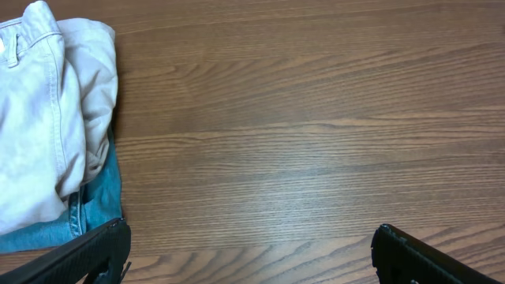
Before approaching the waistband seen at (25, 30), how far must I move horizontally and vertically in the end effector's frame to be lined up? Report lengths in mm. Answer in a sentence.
Move the gripper 278 millimetres left and 59 millimetres up.
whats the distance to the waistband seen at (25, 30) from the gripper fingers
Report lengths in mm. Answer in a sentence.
It's 391 millimetres.
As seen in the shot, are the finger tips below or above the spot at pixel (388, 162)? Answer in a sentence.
The finger tips appear below the spot at pixel (388, 162) in the shot.
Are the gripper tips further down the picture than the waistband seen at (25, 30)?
Yes.
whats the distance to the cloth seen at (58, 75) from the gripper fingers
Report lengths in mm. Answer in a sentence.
It's 326 millimetres.
